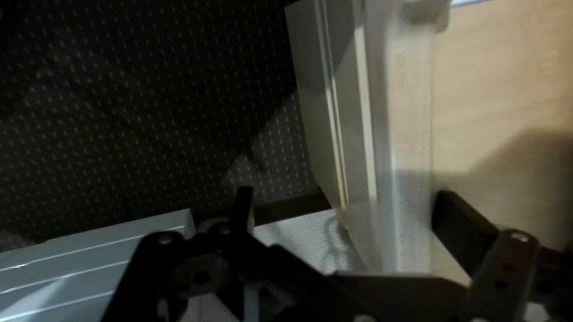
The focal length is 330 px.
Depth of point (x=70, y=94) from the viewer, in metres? 0.765 m.
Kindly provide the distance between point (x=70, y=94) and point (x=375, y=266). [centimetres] 76.3 cm.
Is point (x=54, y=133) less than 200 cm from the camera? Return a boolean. True
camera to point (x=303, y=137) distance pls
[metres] 0.896 m.
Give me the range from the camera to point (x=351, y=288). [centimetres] 9.1 cm.
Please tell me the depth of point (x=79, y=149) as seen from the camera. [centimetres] 81.6 cm.
